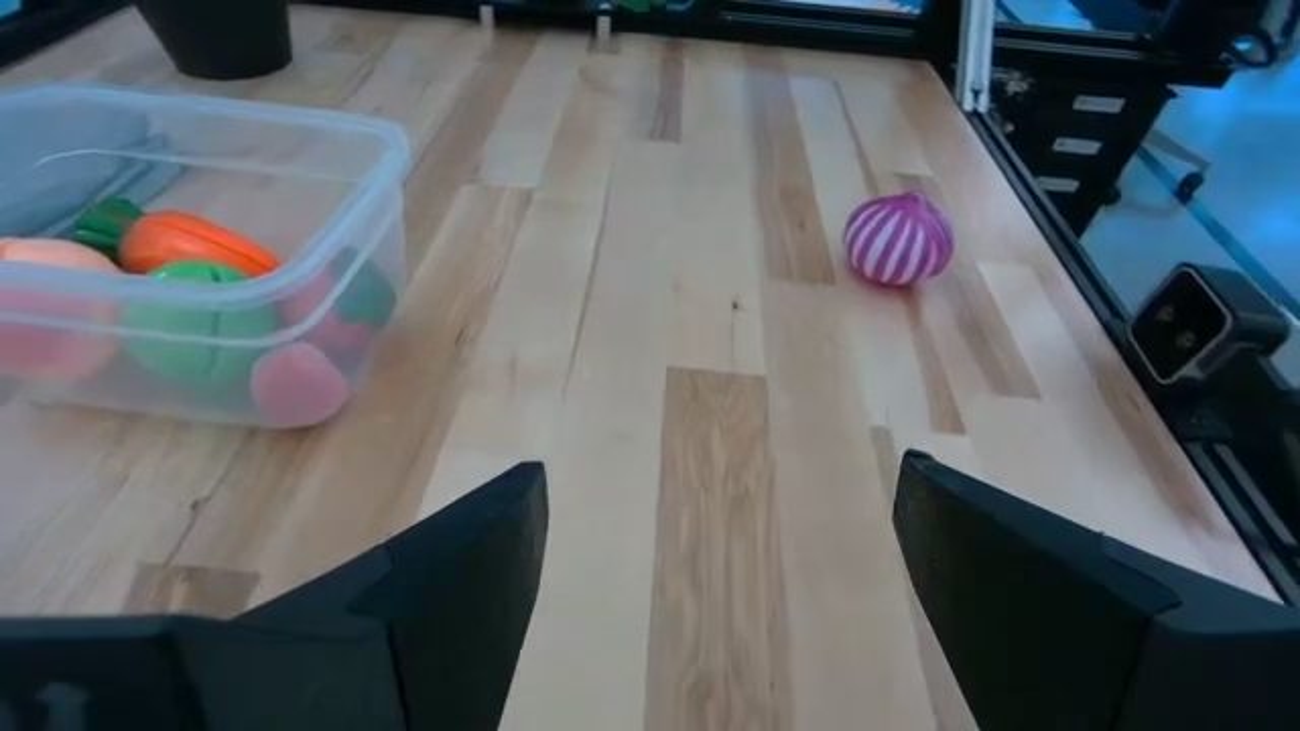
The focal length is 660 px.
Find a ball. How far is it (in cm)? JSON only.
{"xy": [896, 230], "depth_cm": 33.6}
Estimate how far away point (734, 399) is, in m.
0.296
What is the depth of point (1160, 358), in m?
0.307
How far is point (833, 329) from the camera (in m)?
0.334
